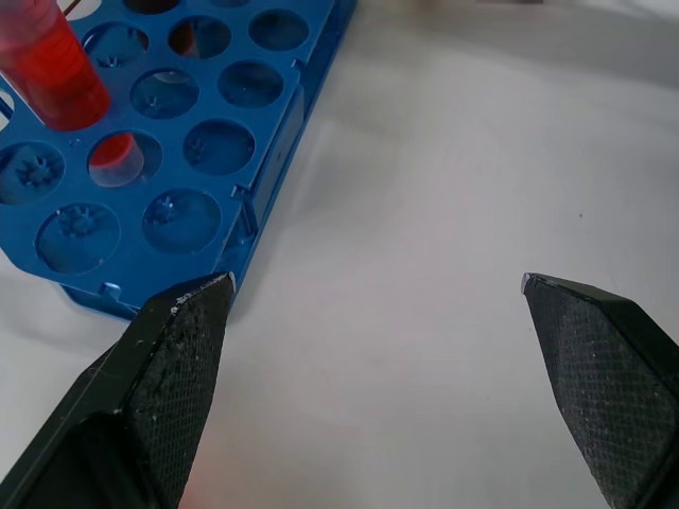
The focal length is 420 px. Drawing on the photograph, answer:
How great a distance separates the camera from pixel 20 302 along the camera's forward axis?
0.590 feet

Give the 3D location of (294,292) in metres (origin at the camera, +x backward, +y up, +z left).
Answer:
(-0.190, -0.016, 0.021)

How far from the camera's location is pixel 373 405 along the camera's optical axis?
17.2 centimetres

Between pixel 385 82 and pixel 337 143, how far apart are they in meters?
0.053

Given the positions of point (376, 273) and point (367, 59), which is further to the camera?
point (367, 59)

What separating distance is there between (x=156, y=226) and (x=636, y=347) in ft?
0.492

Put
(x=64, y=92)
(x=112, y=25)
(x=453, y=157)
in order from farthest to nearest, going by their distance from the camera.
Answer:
(x=453, y=157)
(x=112, y=25)
(x=64, y=92)

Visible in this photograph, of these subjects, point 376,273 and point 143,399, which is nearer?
point 143,399

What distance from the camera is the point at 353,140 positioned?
8.87 inches

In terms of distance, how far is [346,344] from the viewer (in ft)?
0.598

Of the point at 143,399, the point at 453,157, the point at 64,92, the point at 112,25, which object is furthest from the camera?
the point at 453,157

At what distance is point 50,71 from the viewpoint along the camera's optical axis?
0.136 metres

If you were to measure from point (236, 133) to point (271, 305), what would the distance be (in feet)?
0.250

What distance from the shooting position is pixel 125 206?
0.493 feet

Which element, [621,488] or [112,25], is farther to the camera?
[112,25]

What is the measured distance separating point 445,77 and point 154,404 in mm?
242

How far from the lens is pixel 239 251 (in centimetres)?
18.2

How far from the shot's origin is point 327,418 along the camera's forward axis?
169mm

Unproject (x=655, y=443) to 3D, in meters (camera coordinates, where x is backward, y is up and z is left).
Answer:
(-0.060, -0.027, -0.046)

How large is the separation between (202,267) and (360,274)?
0.076 m

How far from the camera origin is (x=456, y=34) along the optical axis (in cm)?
26.1

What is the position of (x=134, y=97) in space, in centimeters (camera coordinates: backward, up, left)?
(-17.2, 6.6, 8.5)

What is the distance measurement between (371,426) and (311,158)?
0.133 meters
